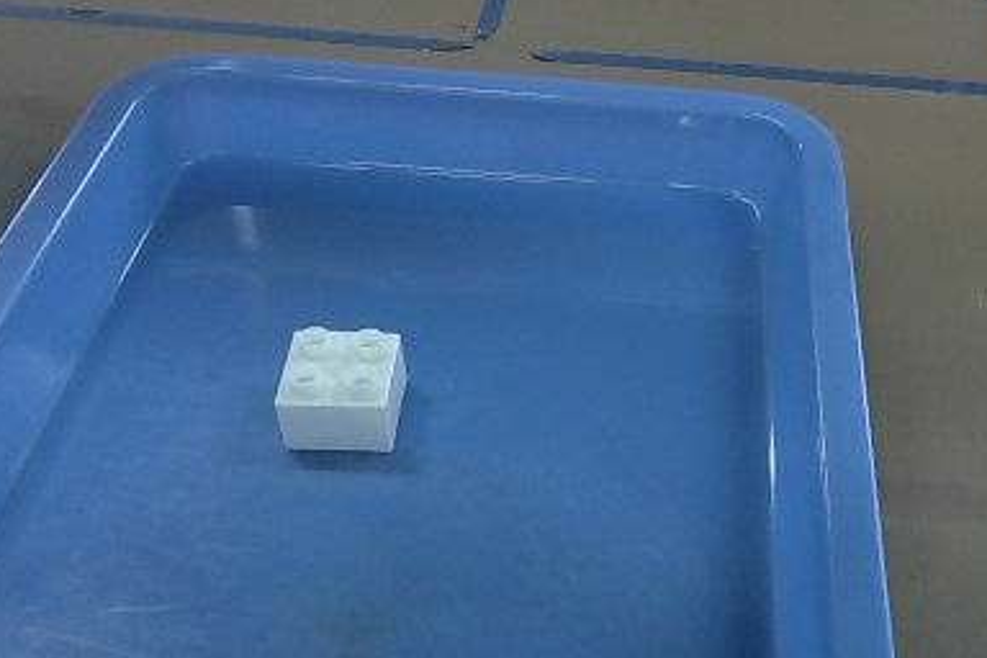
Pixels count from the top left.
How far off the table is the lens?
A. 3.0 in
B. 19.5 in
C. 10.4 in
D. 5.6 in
C
